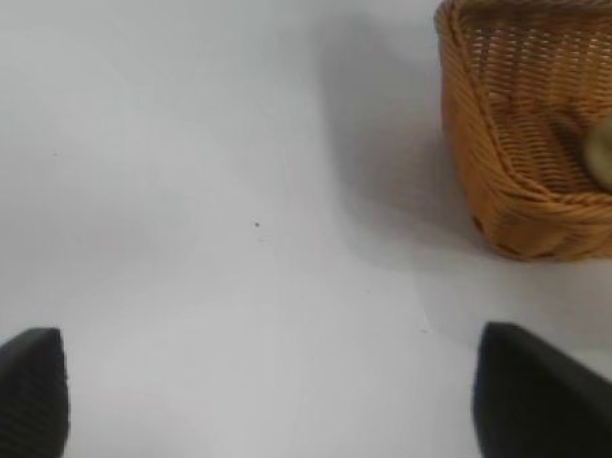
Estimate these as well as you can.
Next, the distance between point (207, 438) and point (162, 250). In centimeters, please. 12.4
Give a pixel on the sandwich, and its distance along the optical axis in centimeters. no sandwich in view
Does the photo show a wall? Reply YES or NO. NO
